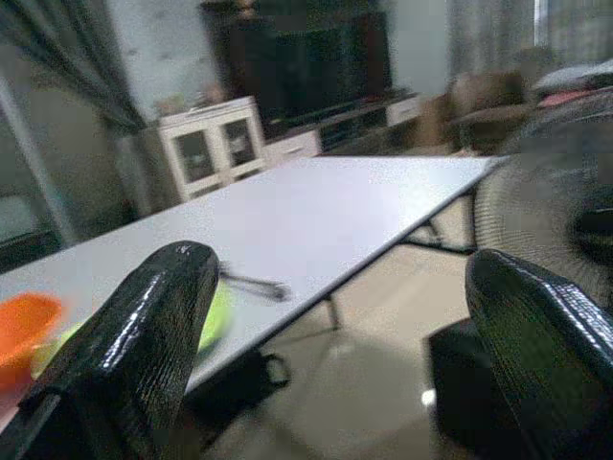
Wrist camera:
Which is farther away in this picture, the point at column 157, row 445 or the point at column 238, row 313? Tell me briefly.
The point at column 238, row 313.
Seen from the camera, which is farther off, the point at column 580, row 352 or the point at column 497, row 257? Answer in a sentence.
It's the point at column 497, row 257.
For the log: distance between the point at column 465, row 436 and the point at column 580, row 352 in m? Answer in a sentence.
It's about 0.986 metres.
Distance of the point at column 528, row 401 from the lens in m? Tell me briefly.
0.075 metres.
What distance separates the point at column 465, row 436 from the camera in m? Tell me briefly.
0.884 metres, roughly.
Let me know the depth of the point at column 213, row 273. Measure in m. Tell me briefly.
0.099 metres or so.
